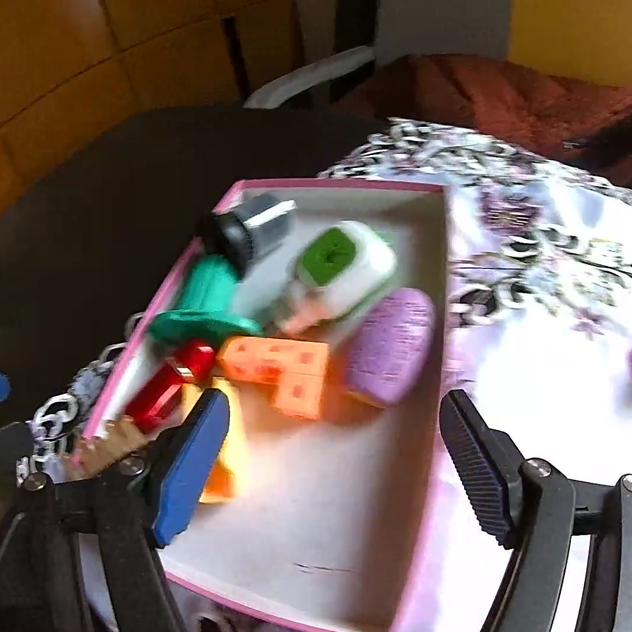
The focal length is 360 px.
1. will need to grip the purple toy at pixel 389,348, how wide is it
39 mm
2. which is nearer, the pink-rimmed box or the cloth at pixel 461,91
the pink-rimmed box
